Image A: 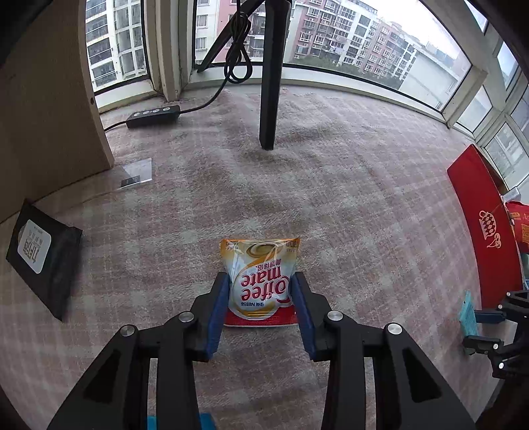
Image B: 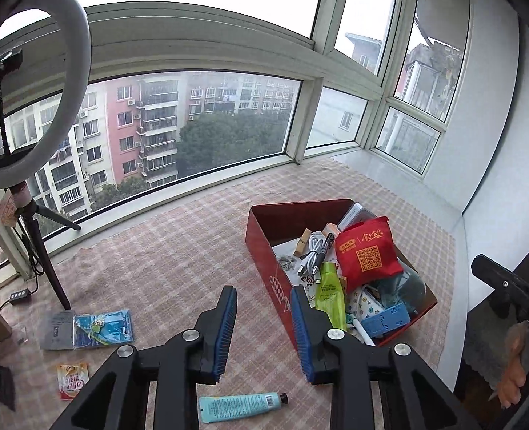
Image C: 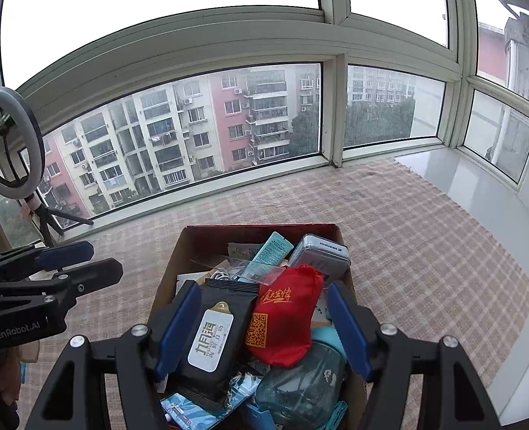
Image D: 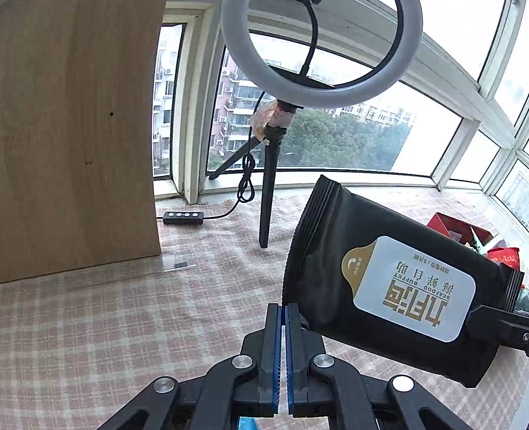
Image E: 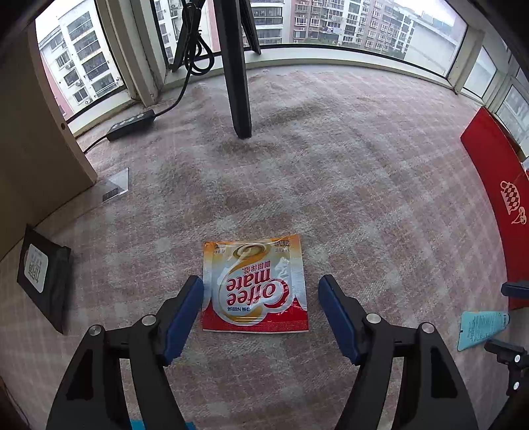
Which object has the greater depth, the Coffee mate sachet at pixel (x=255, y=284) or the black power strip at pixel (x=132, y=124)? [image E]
I'd go with the black power strip.
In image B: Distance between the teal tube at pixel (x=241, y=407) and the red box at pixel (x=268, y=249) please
That's roughly 230 millimeters.
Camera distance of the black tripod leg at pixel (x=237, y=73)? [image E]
Somewhere near 130 millimeters.
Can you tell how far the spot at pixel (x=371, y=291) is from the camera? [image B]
That's 325 millimeters.
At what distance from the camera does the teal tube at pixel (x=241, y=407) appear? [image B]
The camera is 198 millimeters from the teal tube at pixel (x=241, y=407).
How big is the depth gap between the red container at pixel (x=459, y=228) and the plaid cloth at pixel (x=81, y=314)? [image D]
248 millimeters more distance.
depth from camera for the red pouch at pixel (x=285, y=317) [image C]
Around 203 millimeters.
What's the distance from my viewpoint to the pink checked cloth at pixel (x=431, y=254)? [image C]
Roughly 383 millimeters from the viewpoint.
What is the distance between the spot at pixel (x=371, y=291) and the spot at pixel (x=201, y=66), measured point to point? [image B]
The distance is about 542 millimeters.
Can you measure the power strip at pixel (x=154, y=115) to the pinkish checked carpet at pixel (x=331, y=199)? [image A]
I'd say 209 millimeters.
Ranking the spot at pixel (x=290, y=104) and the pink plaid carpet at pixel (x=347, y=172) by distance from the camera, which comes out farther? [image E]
The spot at pixel (x=290, y=104).
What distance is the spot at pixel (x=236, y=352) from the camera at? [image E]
About 104 millimeters.
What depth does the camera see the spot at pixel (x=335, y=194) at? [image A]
It's 181 millimeters away.
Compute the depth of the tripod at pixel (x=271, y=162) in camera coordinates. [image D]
The camera is 375 millimeters from the tripod at pixel (x=271, y=162).
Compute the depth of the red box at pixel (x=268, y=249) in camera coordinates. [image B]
Close to 331 millimeters.
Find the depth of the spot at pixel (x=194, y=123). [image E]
Roughly 181 millimeters.
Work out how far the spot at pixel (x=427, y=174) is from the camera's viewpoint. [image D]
Looks like 838 millimeters.
